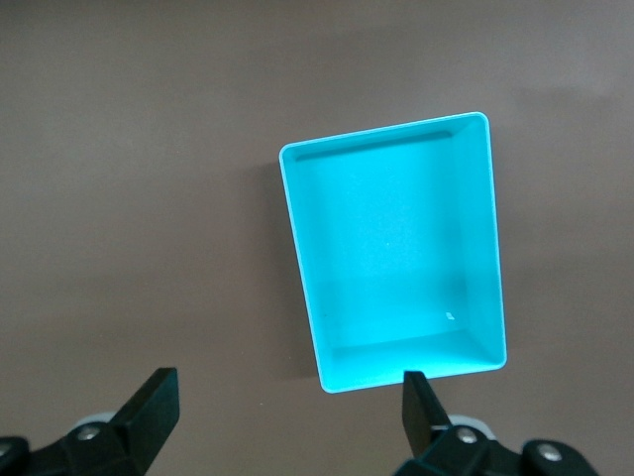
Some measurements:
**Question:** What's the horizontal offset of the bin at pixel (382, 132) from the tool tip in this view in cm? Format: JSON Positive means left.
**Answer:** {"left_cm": -8.7}

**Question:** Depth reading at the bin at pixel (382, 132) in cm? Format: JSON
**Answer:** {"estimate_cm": 44.3}

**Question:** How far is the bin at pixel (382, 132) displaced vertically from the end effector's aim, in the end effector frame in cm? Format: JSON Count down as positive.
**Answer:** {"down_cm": -15.0}

